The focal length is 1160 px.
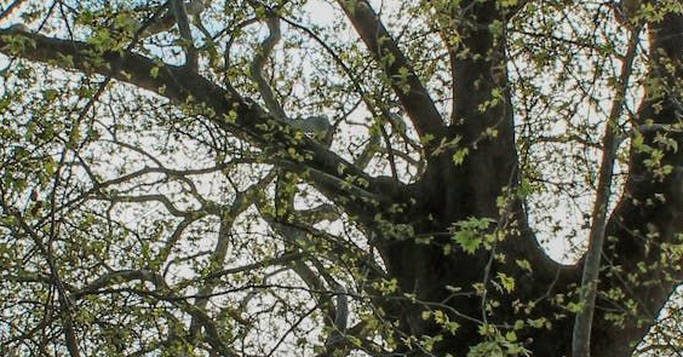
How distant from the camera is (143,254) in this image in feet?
23.5

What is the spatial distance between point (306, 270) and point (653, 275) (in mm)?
2747

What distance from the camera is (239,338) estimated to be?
755 centimetres

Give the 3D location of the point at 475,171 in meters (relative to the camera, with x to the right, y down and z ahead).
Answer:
(1.05, -0.05, 9.26)

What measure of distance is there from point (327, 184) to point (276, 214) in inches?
30.7

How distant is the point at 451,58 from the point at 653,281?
2.38 m

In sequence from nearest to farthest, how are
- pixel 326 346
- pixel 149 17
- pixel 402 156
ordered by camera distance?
pixel 149 17 < pixel 326 346 < pixel 402 156

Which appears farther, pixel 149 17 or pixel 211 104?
pixel 211 104

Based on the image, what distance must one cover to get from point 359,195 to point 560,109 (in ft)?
6.92

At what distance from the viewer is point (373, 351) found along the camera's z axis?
24.2 ft

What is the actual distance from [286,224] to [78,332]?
1672 mm

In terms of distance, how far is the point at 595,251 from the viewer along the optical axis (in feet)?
22.4

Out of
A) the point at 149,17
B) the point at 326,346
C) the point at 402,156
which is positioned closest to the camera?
the point at 149,17

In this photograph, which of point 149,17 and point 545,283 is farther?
point 545,283

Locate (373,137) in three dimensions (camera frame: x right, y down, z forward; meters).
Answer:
(0.26, -0.33, 9.54)

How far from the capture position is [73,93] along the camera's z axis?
7.01 m

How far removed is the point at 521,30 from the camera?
7542 millimetres

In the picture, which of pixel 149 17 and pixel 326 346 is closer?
pixel 149 17

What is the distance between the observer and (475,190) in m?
9.23

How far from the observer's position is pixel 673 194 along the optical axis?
372 inches

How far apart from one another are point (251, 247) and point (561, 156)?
275 cm

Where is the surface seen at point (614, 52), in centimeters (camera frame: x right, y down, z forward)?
(147, -68, 644)

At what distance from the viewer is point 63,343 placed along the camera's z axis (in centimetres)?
749
